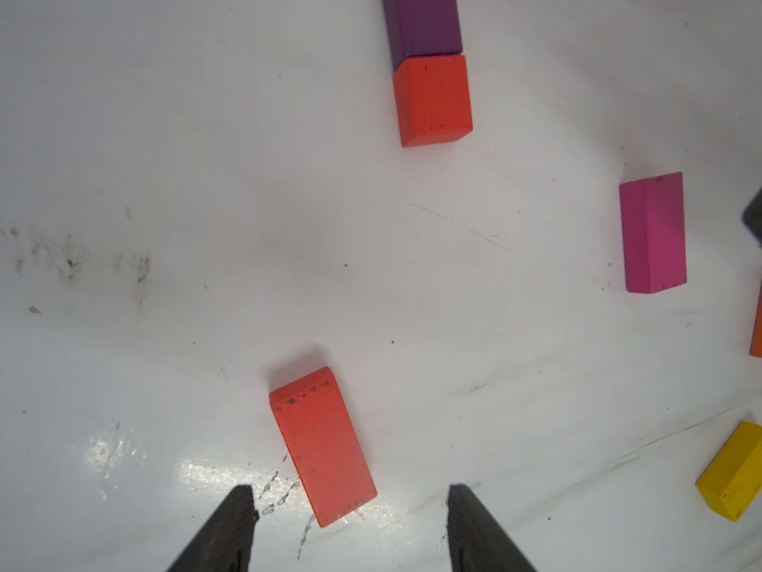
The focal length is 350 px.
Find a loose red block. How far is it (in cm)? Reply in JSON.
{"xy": [323, 445], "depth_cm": 15.4}
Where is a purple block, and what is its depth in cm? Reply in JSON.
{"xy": [423, 27], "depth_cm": 14.9}
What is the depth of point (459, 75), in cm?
15.3
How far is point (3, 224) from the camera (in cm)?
12.9
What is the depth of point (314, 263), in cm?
16.0
